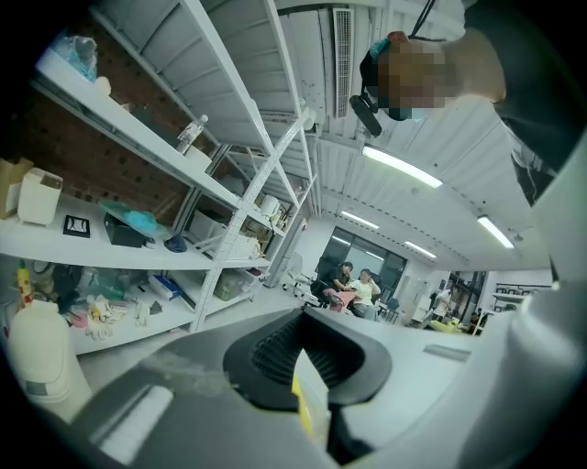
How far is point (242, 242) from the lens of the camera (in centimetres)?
97.7

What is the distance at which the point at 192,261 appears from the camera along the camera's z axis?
610mm

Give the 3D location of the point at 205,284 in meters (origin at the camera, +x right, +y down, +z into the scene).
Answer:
(-0.565, 0.287, 0.740)

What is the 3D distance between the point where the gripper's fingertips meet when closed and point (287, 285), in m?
2.920

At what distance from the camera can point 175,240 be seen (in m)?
0.587

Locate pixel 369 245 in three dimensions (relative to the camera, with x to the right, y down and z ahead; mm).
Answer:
(2511, 281, 4557)

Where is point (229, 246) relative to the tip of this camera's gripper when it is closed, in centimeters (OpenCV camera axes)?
(-44.3, 0.4, 72.5)

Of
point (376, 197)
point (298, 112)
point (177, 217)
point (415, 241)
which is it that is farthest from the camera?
point (415, 241)

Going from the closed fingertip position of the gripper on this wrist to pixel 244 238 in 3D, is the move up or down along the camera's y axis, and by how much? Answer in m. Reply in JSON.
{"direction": "up", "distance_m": 0.049}

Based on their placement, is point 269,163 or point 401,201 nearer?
point 269,163

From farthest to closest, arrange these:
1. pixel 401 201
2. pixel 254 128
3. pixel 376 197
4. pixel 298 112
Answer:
pixel 376 197, pixel 401 201, pixel 298 112, pixel 254 128

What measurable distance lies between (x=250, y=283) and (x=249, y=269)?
0.593ft

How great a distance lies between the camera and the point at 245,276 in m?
1.261

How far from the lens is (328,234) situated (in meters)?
4.729

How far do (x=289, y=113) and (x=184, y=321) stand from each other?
1.622 metres

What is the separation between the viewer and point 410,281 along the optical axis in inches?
153.51

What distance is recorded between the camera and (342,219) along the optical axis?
484.4cm

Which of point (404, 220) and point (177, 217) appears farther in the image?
point (404, 220)

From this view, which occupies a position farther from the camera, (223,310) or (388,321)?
(388,321)

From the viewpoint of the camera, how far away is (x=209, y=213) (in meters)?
1.057

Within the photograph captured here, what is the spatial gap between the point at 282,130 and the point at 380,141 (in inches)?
57.18

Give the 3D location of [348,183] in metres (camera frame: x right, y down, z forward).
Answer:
(1.162, -1.236, 2.919)

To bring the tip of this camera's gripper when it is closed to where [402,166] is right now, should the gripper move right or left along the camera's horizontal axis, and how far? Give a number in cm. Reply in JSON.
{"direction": "right", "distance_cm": 128.8}

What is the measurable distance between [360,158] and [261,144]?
2.004 m

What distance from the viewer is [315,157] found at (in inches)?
82.94

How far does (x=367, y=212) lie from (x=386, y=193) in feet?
2.800

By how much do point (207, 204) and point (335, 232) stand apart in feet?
13.868
